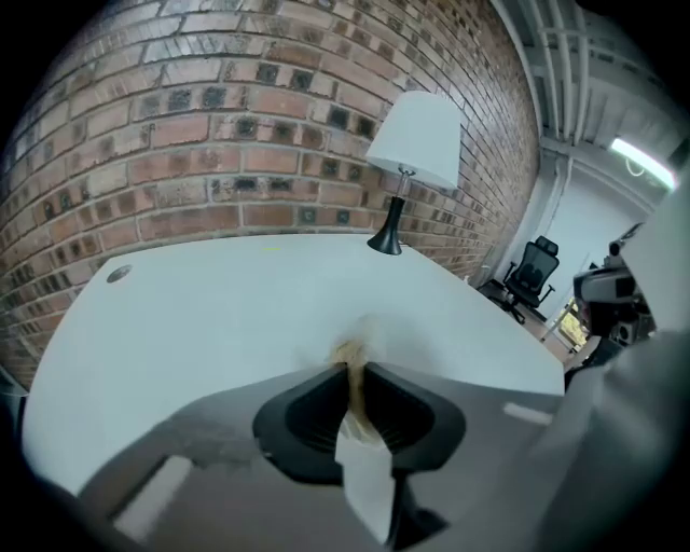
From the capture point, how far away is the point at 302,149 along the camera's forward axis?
0.28 metres

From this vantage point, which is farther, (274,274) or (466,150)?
(466,150)

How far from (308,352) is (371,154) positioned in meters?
0.36

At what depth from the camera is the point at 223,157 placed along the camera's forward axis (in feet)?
0.72

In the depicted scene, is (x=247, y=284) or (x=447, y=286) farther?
(x=447, y=286)

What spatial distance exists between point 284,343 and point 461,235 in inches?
42.77

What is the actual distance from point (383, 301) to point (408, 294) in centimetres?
5.6

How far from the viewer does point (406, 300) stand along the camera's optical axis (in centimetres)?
25.1

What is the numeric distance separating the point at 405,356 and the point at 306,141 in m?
0.43

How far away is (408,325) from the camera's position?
20.5 cm

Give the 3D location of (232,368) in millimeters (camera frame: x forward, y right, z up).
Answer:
(114, -102, -75)

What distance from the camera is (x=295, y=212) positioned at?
1.191 feet

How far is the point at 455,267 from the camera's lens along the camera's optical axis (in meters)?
1.07

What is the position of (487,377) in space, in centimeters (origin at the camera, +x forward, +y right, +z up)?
(14.7, 17.0, -11.8)

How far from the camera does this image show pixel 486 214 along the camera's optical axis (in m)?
0.90

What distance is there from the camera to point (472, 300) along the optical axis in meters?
0.30

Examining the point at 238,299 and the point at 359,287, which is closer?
the point at 238,299
